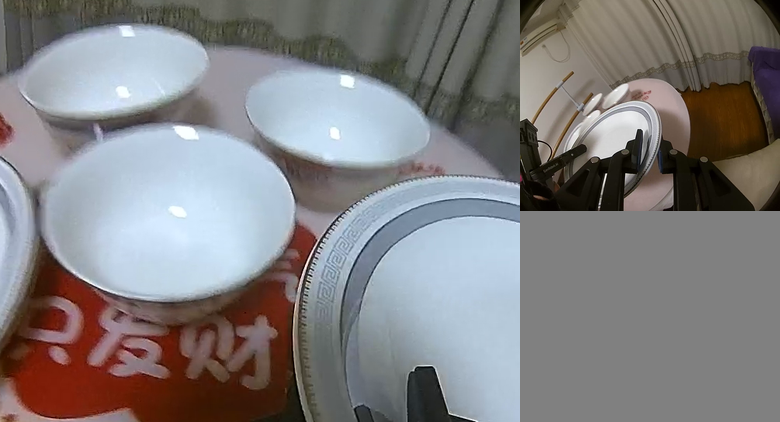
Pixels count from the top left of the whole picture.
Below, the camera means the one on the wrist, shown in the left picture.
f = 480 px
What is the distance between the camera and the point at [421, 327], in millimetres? 149
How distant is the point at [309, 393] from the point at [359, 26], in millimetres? 1239
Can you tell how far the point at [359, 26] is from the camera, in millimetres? 1193
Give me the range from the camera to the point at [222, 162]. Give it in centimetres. 31.3
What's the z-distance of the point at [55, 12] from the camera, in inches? 59.9
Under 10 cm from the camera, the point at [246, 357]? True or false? False
